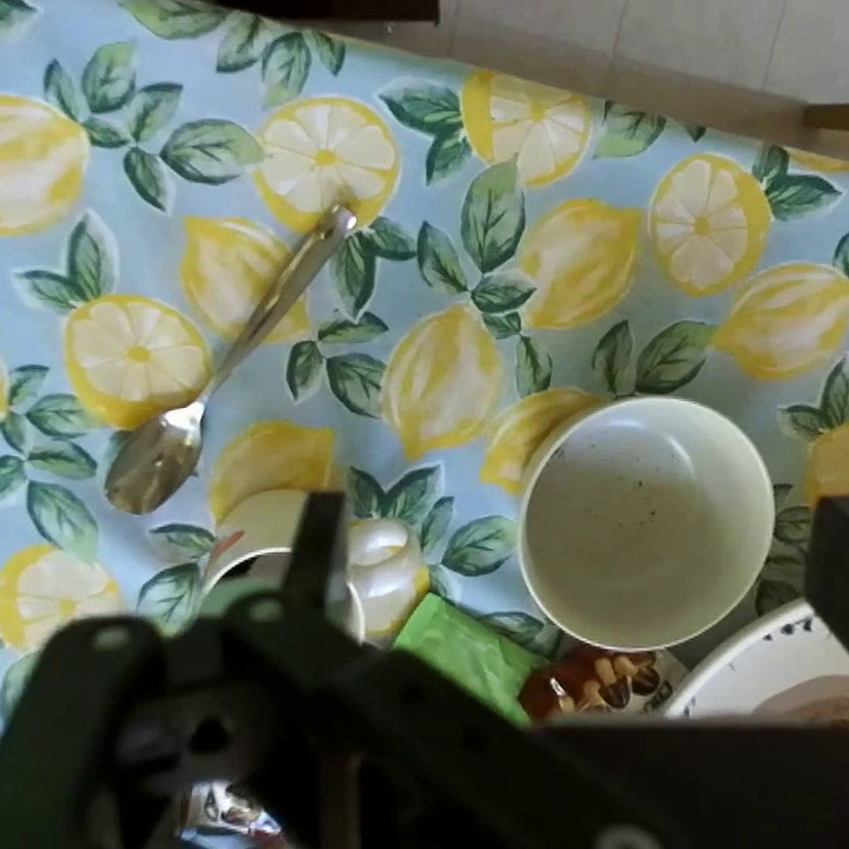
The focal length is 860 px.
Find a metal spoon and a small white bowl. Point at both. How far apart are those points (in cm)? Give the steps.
Metal spoon: at (254, 329), depth ≈ 47.1 cm
Small white bowl: at (645, 519), depth ≈ 53.0 cm
Difference across the image ≈ 25.4 cm
Depth difference = 53.0 − 47.1 = 5.9 cm
Total distance = √(difference across the image² + depth difference²) = √(25.4² + 5.9²) = 26.1 cm
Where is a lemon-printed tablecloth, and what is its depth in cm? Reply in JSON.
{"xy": [749, 400], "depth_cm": 53.2}
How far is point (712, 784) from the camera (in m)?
0.087
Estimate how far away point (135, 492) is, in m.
0.469
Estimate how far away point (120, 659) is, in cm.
10.3
